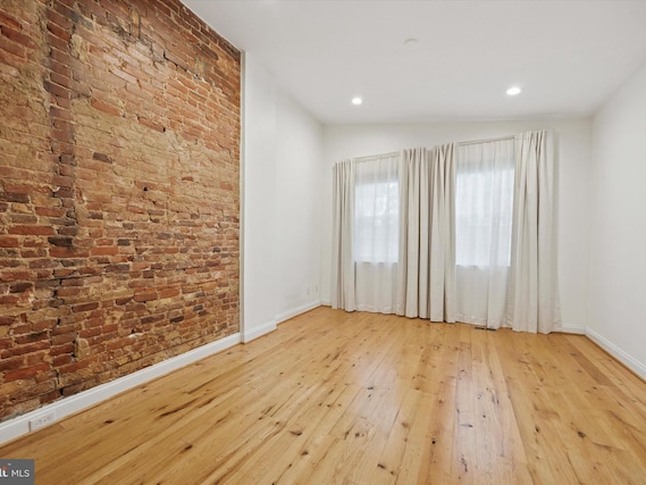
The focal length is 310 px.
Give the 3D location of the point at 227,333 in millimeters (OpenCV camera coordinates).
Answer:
(-971, 923, 3084)

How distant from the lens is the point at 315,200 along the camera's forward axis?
4.92m

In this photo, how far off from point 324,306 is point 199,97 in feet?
11.5

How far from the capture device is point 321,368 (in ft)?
8.63

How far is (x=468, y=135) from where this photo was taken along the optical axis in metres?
4.33

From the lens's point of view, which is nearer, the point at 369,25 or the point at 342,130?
the point at 369,25

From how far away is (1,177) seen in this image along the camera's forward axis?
159 cm

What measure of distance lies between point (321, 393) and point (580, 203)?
3.99m

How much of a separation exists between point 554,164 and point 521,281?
1.55 m

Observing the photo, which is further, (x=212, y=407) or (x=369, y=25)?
(x=369, y=25)

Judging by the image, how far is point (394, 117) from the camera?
445cm

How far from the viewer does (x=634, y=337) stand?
2.81 meters

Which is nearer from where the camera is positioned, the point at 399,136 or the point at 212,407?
the point at 212,407

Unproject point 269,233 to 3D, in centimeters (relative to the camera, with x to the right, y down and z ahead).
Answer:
(-64, -11, 360)

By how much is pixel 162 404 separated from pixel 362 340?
2072 mm

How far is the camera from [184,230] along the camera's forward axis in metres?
2.60

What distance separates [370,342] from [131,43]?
11.1 feet

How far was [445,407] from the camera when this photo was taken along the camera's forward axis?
2.05 metres

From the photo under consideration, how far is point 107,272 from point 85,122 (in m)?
0.98

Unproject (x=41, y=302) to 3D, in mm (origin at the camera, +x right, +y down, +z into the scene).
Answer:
(-1630, 349, 1742)

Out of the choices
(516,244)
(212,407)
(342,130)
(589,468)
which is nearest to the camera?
(589,468)

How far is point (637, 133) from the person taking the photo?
113 inches

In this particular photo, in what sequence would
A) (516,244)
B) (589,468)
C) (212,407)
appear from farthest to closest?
(516,244), (212,407), (589,468)
